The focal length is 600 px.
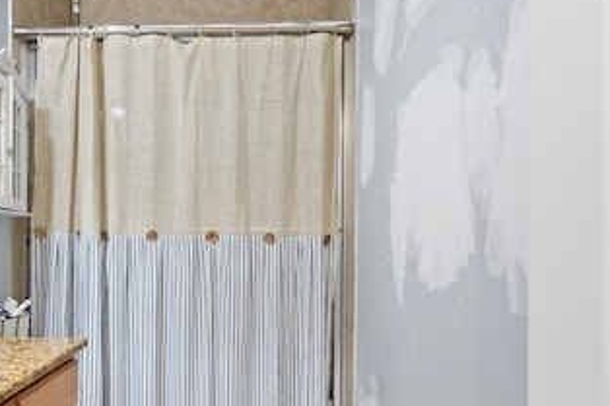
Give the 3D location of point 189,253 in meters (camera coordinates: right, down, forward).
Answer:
(-0.50, 0.22, 2.51)

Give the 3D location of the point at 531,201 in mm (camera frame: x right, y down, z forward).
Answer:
(221, 1, 651)

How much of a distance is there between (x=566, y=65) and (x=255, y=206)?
79.9 inches

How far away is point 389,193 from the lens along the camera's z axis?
1954 millimetres

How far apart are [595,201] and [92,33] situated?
244cm

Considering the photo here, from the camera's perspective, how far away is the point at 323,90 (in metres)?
2.64

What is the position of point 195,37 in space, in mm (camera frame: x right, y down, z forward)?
(-496, -721, 2661)

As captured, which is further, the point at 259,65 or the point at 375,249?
the point at 259,65

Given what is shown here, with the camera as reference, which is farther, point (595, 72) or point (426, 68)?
point (426, 68)

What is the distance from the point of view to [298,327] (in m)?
2.52

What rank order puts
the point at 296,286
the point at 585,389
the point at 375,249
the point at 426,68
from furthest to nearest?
the point at 296,286
the point at 375,249
the point at 426,68
the point at 585,389

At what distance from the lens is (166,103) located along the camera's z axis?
8.47ft

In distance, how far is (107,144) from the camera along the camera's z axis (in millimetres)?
2534

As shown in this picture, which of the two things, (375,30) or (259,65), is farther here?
(259,65)

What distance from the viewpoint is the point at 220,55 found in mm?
2613

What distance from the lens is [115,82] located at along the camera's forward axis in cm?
256

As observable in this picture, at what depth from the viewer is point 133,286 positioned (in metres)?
2.48

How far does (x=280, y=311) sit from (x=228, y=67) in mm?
1073

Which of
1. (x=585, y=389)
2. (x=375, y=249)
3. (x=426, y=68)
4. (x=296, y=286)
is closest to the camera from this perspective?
(x=585, y=389)

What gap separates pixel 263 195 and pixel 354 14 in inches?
32.3

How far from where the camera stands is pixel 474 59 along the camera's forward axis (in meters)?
1.28

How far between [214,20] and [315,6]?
0.55 meters

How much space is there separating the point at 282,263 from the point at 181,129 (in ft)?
2.37
